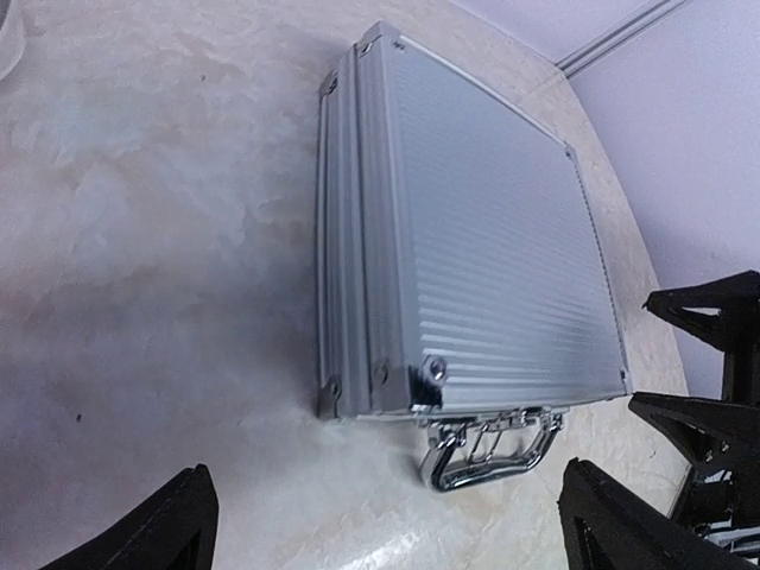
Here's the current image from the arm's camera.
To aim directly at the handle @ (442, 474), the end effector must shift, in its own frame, down.
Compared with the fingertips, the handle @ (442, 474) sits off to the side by 3 cm to the right.
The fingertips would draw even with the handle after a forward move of 8 cm.
